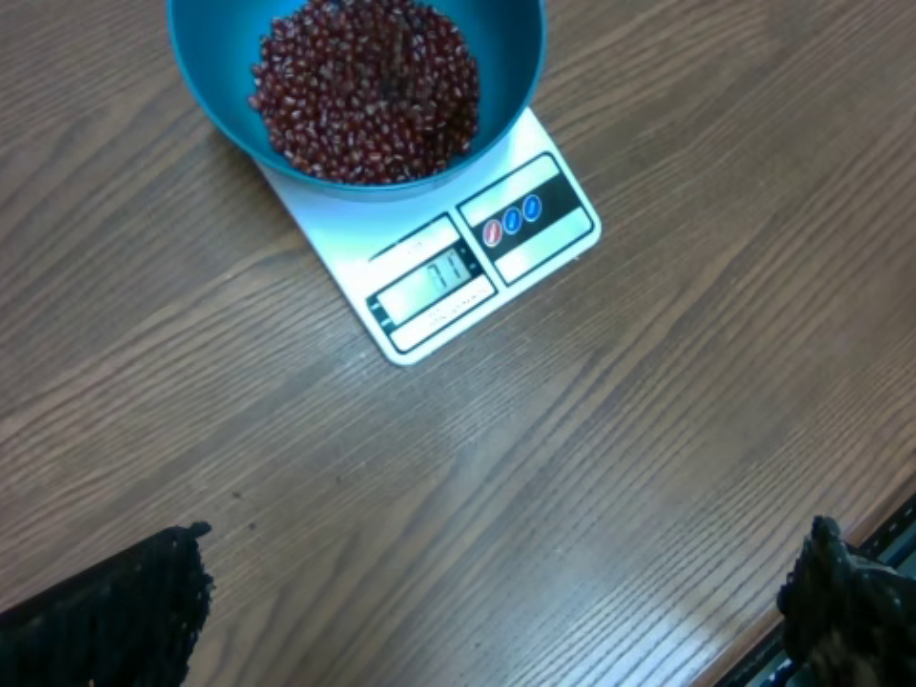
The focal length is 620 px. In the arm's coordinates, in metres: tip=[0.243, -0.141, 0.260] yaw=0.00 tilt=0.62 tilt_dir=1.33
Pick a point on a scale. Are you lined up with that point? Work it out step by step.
Scale: at (468, 268)
Going straight down, the gripper lands at: (428, 468)
Offset right in the image ~ 0.019 m
Offset up in the image ~ 0.115 m
Image right, in the arm's axes = (cos(yaw), sin(yaw)) = (cos(0.00), sin(0.00)) = (1.000, 0.000)
Image up, in the arm's axes = (-sin(yaw), cos(yaw)) = (0.000, 1.000)
Move = offset right * image right + offset up * image up = 0.019 * (1.000, 0.000) + 0.115 * (0.000, 1.000) = (0.019, 0.115) m
Goal = tip + move = (0.243, -0.141) + (0.019, 0.115) = (0.262, -0.026) m
Distance to move = sqrt(0.019**2 + 0.115**2) = 0.117 m
Lined up (within 0.02 m)? 0.117 >= 0.02, so no
